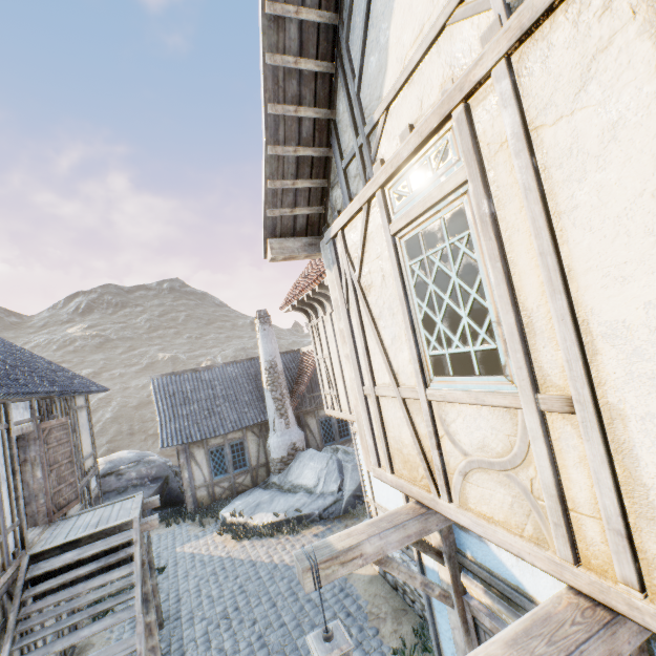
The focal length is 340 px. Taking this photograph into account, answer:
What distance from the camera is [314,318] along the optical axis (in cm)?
831

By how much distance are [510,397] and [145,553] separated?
7939 mm

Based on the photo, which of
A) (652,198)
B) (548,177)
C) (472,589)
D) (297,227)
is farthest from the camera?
(297,227)

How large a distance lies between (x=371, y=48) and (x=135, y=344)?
8932 centimetres

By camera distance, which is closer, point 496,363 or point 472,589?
point 496,363

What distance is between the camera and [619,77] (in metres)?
1.36

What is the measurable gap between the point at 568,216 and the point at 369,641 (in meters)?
8.10

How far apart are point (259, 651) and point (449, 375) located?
7.71 metres

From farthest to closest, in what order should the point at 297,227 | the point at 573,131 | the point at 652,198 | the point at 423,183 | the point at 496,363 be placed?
the point at 297,227
the point at 423,183
the point at 496,363
the point at 573,131
the point at 652,198

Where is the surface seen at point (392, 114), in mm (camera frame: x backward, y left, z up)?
(-3042, -584, 1936)

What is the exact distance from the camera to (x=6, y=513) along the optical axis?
5913 mm

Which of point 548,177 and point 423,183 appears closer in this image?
point 548,177

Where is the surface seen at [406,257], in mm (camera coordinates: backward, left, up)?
(-2827, -666, 594)

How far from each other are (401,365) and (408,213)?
1.36 metres

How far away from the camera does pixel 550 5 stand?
1.50m

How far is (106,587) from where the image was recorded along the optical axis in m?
5.79

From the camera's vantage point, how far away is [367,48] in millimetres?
3218

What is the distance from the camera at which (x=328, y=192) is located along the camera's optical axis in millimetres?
4454

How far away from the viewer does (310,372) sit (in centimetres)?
1625

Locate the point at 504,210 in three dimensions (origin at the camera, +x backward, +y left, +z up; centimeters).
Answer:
(-193, -102, 68)

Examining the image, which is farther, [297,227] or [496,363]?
[297,227]

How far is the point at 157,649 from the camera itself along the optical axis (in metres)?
6.68

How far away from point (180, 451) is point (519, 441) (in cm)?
1500
